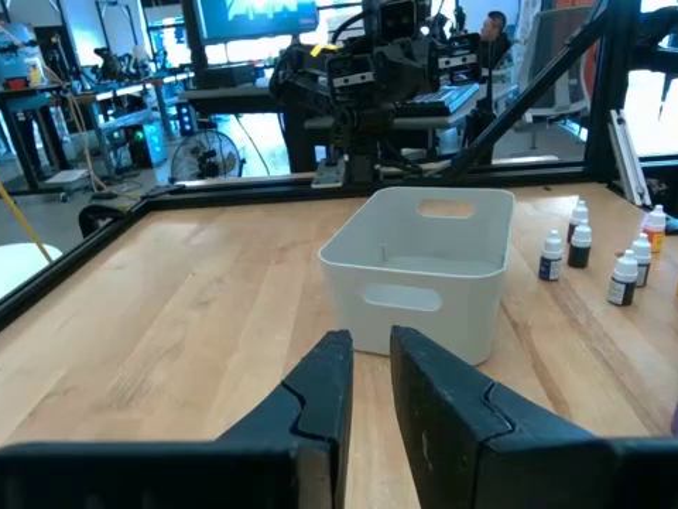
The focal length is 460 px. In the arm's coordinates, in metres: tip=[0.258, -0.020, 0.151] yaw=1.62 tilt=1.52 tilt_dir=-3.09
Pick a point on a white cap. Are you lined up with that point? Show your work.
White cap: at (626, 266)
Where the gripper would land, going straight down: below the image
Error right in the image ≈ 0.238 m
Error up in the image ≈ 0.264 m
Image right, in the arm's axes = (cos(yaw), sin(yaw)) = (cos(1.62), sin(1.62)) = (-0.049, 0.999)
Image up, in the arm's axes = (-sin(yaw), cos(yaw)) = (-0.999, -0.049)
Move = error right × image right + error up × image up = 0.238 × (-0.049, 0.999) + 0.264 × (-0.999, -0.049) = (-0.275, 0.225) m
Target = tip + move = (0.258, -0.020) + (-0.275, 0.225) = (-0.017, 0.205) m
Length of the move = √((-0.275)² + 0.225²) = 0.355 m
Lined up (within 0.02 m)? 0.355 ≥ 0.02, so no
